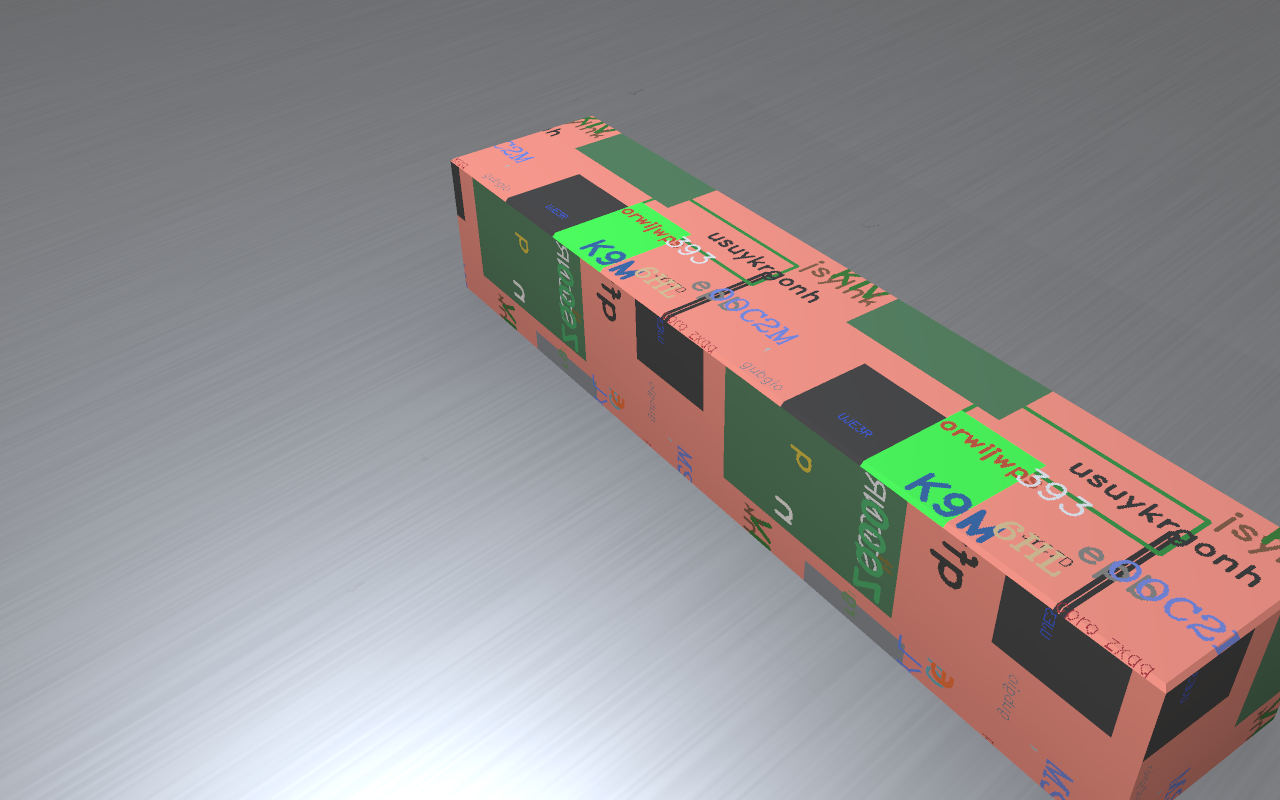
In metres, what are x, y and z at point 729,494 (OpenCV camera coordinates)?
(0.018, 0.019, 0.253)

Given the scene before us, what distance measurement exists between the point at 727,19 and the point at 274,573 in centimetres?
32.0

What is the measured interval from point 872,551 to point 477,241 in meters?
0.142

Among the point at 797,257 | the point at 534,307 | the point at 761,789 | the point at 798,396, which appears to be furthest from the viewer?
the point at 534,307

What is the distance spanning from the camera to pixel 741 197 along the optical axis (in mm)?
369

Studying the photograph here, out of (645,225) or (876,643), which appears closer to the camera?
(876,643)

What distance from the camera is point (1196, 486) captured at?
0.204 metres

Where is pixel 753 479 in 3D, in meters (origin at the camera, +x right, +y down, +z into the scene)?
(0.022, 0.015, 0.243)

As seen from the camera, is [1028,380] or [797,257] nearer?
[1028,380]

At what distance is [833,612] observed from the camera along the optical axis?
0.235 meters

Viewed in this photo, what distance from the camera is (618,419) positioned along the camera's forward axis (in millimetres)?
284

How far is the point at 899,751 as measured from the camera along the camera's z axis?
209 mm

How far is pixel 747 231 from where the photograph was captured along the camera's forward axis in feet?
0.903

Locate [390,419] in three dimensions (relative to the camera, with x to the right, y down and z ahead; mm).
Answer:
(-57, 4, 287)

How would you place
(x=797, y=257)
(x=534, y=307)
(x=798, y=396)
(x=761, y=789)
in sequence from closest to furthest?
(x=761, y=789), (x=798, y=396), (x=797, y=257), (x=534, y=307)

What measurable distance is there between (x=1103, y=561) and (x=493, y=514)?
0.123m

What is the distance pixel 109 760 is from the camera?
0.696 feet

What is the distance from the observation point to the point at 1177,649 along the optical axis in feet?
0.578

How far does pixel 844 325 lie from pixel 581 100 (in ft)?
0.698

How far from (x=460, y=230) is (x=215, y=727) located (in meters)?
0.147

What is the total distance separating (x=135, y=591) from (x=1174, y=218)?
0.286 metres

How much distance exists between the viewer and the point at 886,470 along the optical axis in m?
0.209
